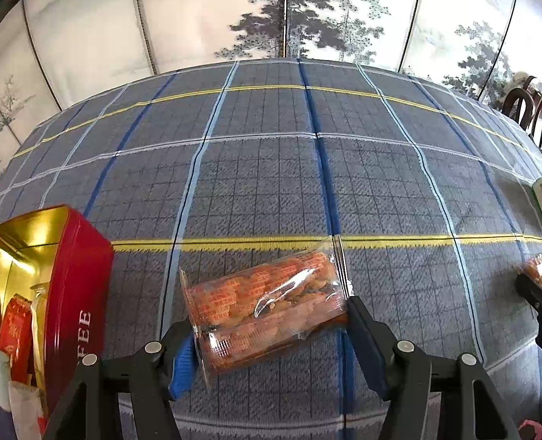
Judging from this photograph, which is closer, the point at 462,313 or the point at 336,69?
the point at 462,313

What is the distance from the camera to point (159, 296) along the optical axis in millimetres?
124

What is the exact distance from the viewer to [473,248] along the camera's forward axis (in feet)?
0.45

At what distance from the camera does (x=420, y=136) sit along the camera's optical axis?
0.21 metres

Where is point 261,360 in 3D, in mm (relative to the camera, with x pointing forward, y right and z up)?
(98, -5, -67)

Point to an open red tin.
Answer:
(74, 269)

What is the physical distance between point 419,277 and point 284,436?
12.5cm

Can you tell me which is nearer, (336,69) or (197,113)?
(197,113)

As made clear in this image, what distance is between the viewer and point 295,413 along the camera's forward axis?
88 millimetres

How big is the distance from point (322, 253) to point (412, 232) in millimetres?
79

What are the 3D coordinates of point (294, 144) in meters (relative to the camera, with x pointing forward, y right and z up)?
(0.195, 0.019, 0.065)

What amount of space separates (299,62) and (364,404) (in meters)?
0.43

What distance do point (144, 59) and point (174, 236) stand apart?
890 millimetres

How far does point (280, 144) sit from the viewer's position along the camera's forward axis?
19.4 cm

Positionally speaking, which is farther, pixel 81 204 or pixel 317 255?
pixel 81 204

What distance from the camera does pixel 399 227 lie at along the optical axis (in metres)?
0.15

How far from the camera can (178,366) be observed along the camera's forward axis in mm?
63

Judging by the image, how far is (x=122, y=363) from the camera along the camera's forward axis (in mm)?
60
